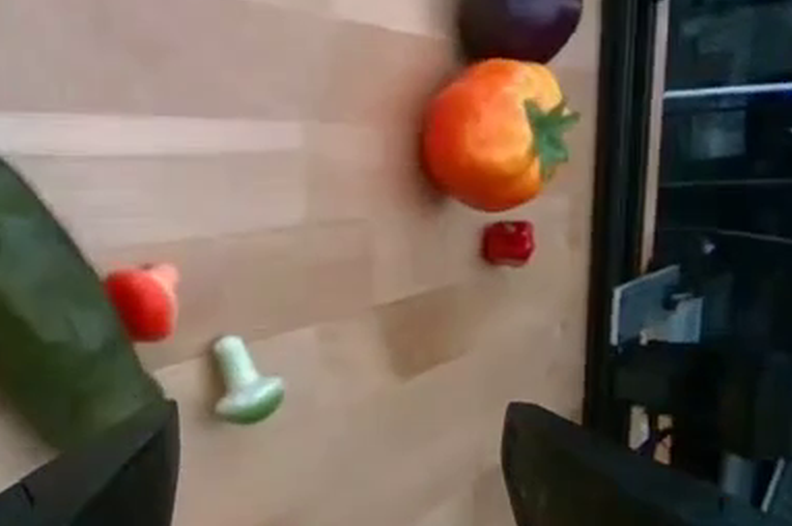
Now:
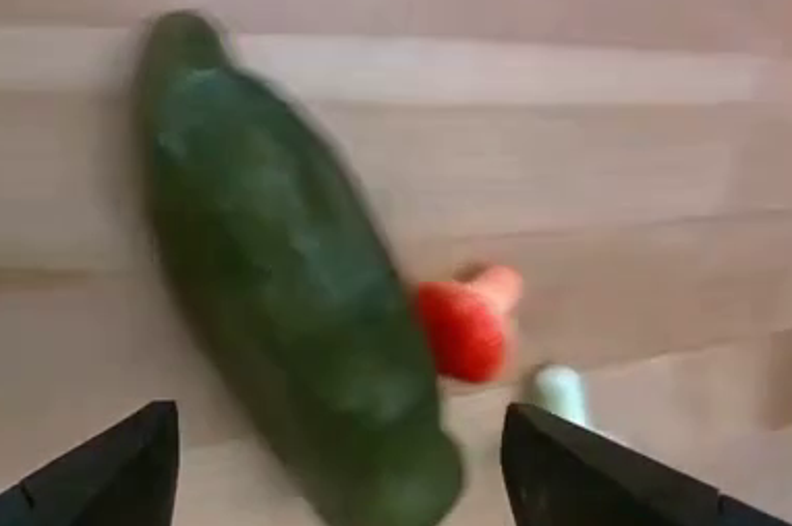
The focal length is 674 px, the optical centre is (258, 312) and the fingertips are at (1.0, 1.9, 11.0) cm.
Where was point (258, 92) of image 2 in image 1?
out of view
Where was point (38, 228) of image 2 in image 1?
out of view
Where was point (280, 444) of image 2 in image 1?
[24, 404]
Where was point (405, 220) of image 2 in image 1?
[87, 235]
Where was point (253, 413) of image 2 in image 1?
[0, 383]
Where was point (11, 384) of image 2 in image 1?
out of view
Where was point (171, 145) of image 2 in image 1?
out of view
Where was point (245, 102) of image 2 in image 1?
out of view
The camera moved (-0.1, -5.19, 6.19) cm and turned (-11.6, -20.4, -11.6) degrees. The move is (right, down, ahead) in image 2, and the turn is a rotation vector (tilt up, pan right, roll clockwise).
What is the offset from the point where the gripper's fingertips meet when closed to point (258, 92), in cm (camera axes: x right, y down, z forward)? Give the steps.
In image 1: out of view, so can't triangulate
Estimated depth ≈ 11.6 cm
Right of the camera = (x - centre x) · depth / focal length = (258 - 258) · 11.6 / 674 = 0.0 cm
Down from the camera = (y - centre y) · depth / focal length = (92 - 312) · 11.6 / 674 = -3.8 cm
Offset = (right, down, depth) - fingertips = (0.0, -3.8, 11.6) - (1.0, 1.9, 11.0) = (-1.0, -5.7, 0.6) cm
Would closing now pinch that exact spot? no
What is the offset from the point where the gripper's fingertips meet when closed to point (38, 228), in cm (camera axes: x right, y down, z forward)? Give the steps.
In image 1: out of view, so can't triangulate
Estimated depth ≈ 12.2 cm
Right of the camera = (x - centre x) · depth / focal length = (38 - 258) · 12.2 / 674 = -4.0 cm
Down from the camera = (y - centre y) · depth / focal length = (228 - 312) · 12.2 / 674 = -1.5 cm
Offset = (right, down, depth) - fingertips = (-4.0, -1.5, 12.2) - (1.0, 1.9, 11.0) = (-5.0, -3.4, 1.2) cm
Would closing now pinch that exact spot? no
